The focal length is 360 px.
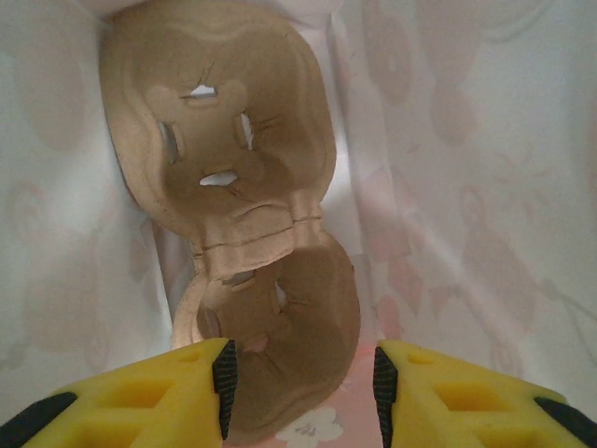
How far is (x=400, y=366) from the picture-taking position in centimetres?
7.3

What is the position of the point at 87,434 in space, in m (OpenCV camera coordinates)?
(-0.033, 0.033, 0.057)

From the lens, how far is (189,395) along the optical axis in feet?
0.207

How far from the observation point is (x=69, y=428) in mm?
54

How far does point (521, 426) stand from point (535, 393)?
1.1cm

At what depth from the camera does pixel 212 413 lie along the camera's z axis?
0.073m

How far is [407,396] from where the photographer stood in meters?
0.065

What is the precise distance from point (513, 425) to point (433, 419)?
0.041 ft

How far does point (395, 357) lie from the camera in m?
0.077

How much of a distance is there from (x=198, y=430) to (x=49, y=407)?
0.081 ft

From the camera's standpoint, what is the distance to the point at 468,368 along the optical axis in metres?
0.072

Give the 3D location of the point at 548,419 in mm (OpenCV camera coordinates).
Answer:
(39, 30, 56)

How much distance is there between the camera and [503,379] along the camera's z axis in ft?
0.222

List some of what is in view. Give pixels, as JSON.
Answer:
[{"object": "carrier", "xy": [252, 187]}]
